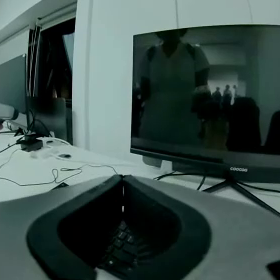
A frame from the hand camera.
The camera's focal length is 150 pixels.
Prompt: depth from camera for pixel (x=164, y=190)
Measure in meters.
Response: Close to 0.096 meters.

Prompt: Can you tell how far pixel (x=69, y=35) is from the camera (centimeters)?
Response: Its depth is about 97.7 centimeters.

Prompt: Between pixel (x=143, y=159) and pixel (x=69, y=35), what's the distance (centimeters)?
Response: About 117.6 centimeters apart.

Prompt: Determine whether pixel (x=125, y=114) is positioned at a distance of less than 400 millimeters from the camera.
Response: No.

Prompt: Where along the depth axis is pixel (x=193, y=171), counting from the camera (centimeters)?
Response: Somewhere near 53.9 centimeters.

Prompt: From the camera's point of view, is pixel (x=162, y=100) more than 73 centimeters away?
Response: No.

